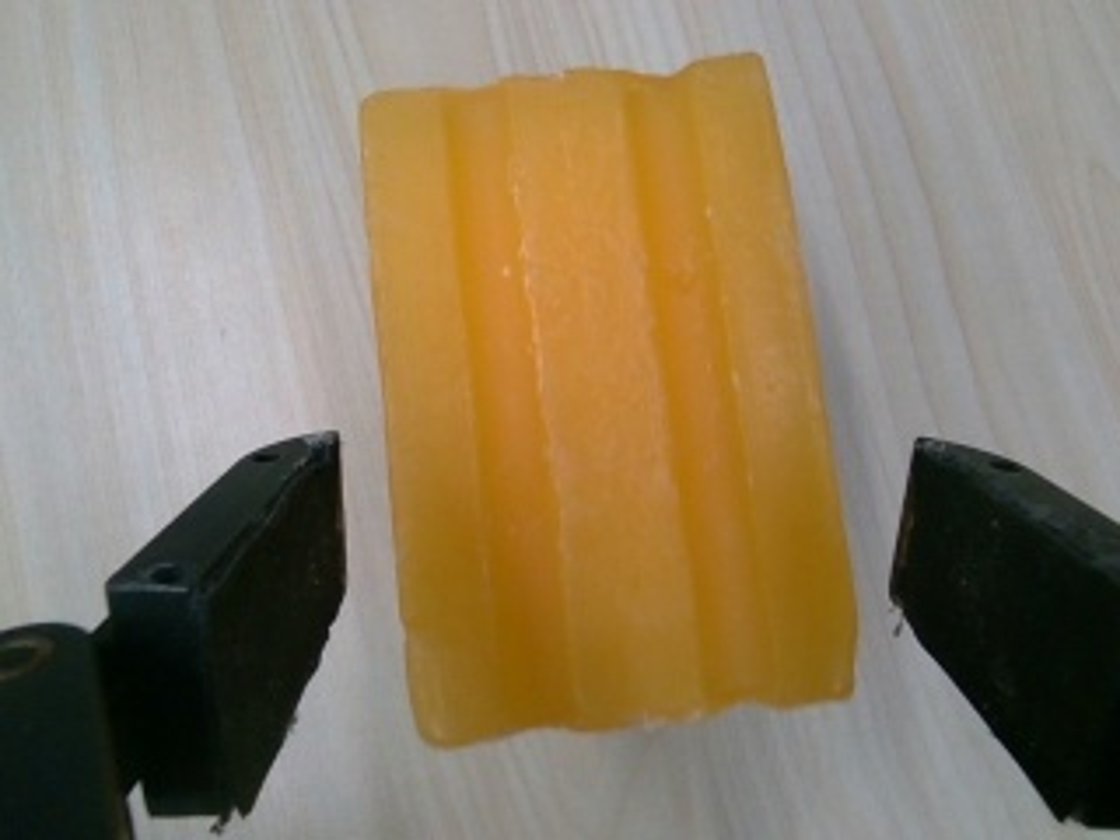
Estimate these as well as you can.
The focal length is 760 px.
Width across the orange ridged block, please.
2.7 inches
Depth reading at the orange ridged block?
4.6 inches
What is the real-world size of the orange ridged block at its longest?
4.1 inches
